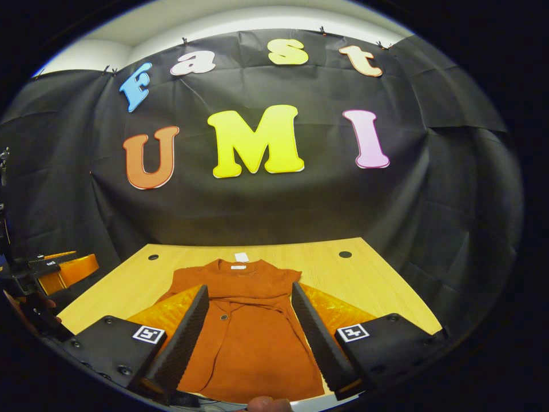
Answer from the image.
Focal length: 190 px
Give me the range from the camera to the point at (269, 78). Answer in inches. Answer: About 24.4 in
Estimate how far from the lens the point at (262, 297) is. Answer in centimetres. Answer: About 44.6 cm
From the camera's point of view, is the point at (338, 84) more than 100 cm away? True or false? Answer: False
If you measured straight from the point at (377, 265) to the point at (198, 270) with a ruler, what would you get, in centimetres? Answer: About 66.8 cm
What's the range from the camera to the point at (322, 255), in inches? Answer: About 27.7 in
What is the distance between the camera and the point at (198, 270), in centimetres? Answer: About 59.2 cm
